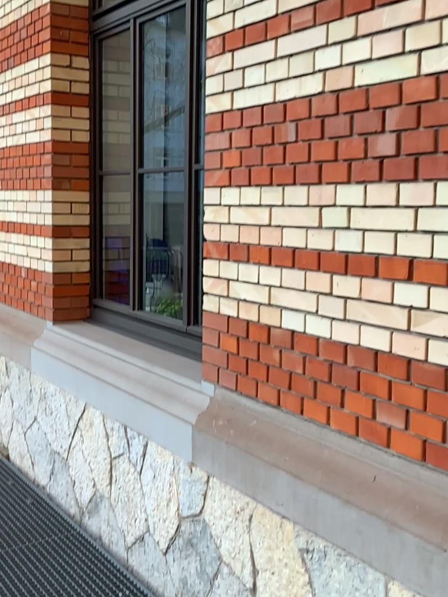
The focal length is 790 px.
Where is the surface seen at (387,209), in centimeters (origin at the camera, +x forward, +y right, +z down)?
(230, 47, -26)

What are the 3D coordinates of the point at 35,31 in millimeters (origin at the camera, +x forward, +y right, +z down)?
(4674, -1141, -1618)

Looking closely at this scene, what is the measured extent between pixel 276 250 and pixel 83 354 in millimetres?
1617

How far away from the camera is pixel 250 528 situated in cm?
278

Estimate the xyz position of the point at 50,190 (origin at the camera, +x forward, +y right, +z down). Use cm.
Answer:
(469, -105, -65)

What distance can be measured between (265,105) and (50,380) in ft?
7.61

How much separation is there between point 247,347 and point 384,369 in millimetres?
715

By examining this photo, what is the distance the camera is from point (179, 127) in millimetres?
3796

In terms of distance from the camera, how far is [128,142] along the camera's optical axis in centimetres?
432

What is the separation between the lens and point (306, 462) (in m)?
2.56

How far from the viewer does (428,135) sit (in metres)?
2.15

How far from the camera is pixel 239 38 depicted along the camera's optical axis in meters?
2.85

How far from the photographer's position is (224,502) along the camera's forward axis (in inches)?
116

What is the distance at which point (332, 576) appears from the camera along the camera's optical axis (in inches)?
95.7

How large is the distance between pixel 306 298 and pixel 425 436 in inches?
24.6

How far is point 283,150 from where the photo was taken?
2.69m

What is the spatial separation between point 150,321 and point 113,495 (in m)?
0.94

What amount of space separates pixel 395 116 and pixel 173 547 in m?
2.01
